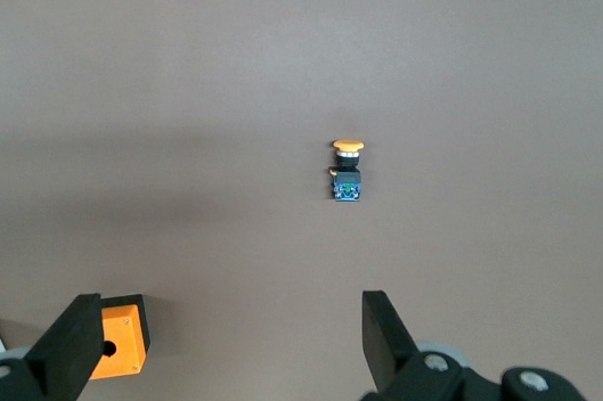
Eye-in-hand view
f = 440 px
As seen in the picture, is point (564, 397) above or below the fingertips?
below

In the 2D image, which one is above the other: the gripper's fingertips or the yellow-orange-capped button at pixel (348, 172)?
the yellow-orange-capped button at pixel (348, 172)

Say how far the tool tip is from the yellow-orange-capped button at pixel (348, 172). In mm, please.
around 424 mm

